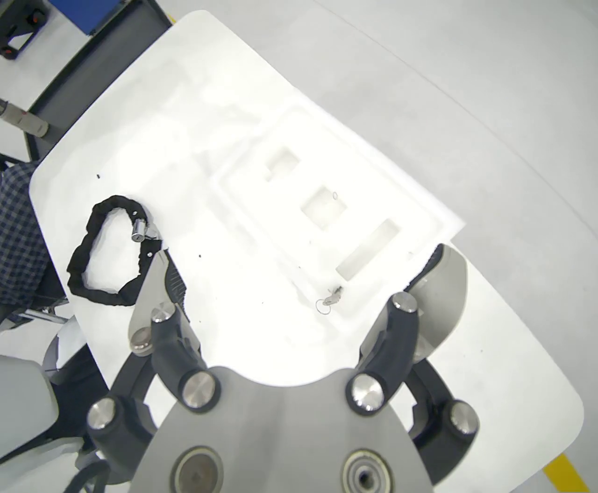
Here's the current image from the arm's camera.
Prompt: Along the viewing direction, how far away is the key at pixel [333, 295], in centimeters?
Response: I'd estimate 28.9 centimeters.

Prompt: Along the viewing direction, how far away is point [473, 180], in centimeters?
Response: I'd estimate 81.6 centimeters.

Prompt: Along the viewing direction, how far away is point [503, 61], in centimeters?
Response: I'd estimate 83.9 centimeters.

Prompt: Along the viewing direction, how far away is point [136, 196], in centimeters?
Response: I'd estimate 42.0 centimeters.

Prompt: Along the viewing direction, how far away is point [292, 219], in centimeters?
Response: I'd estimate 31.6 centimeters.

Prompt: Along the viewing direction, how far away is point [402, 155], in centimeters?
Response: I'd estimate 88.5 centimeters.

